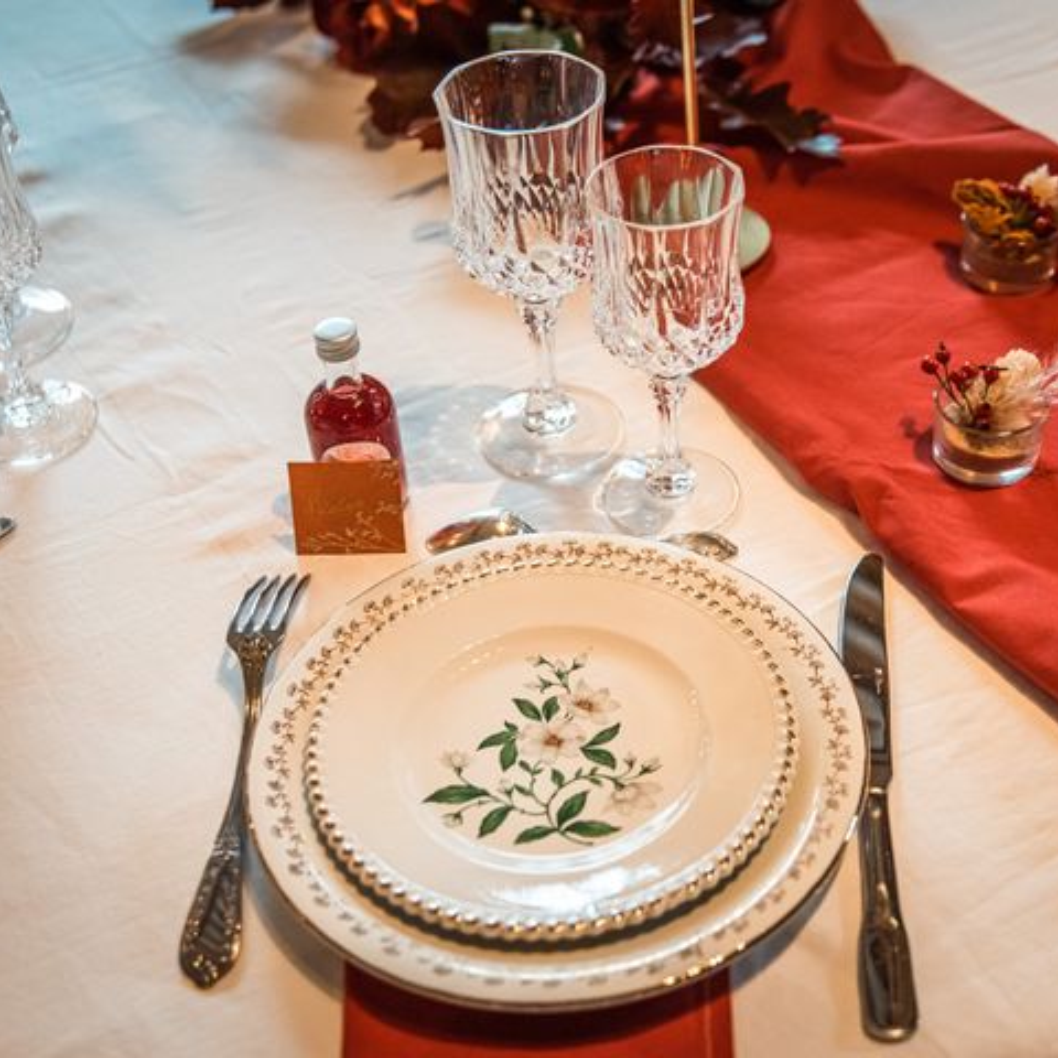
[request] Find the depth of the dried flower arrangement at 1015,384.
[reply] 1071 mm
[request] How long would a straight line from the silver dinner knife at 871,829 to the dried flower arrangement at 1015,384 be?
[reply] 246 mm
[request] How far is the gold-rimmed dinner plate at 607,953 from me, looking through this camera?
[reply] 879 mm
[request] How far does the camera sit from the silver fork?
[reply] 960 mm
